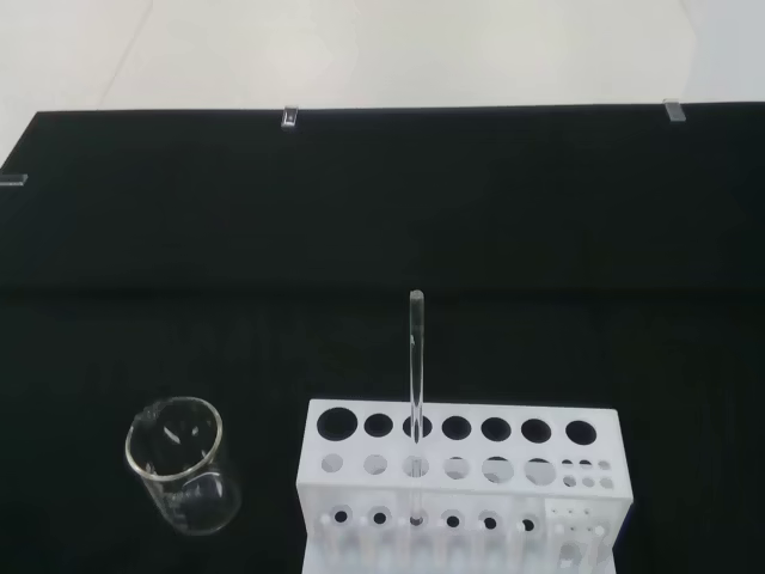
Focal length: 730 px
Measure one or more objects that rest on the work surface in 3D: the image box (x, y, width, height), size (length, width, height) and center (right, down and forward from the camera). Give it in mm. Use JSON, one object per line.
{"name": "glass beaker", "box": [124, 397, 117, 138], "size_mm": [69, 66, 98], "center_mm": [-148, 138, 555]}

